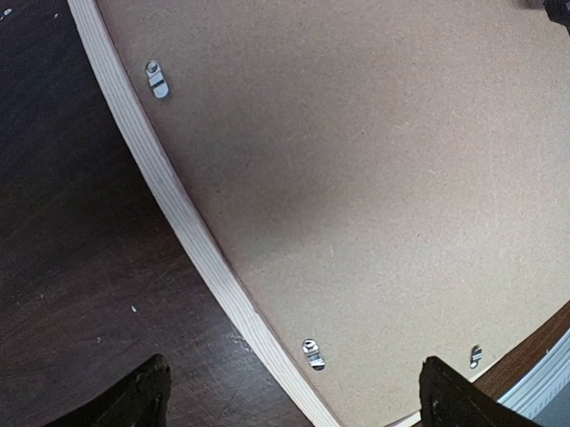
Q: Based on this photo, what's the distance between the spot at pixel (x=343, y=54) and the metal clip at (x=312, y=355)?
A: about 172 millimetres
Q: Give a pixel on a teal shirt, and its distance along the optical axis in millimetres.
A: I can't tell, because I don't see any teal shirt.
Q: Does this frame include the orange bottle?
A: no
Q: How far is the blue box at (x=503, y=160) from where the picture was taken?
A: I don't see any blue box in this image.
